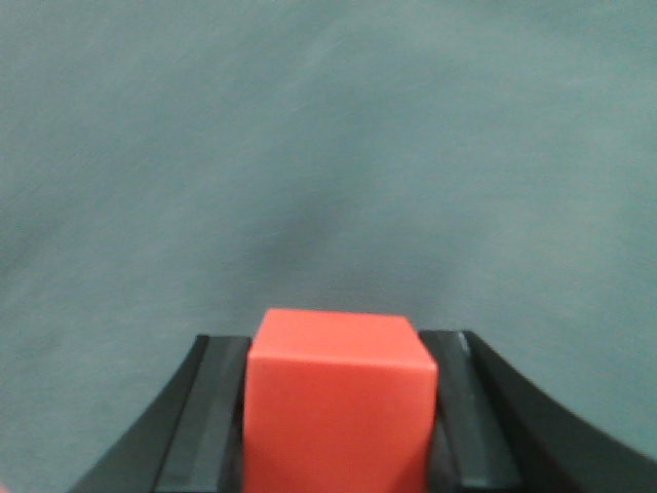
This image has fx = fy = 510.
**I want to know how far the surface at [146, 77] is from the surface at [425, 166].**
Close to 23.8 cm.

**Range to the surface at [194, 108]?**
Around 40.5 cm.

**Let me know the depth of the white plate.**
This image doesn't seem to have a white plate in it.

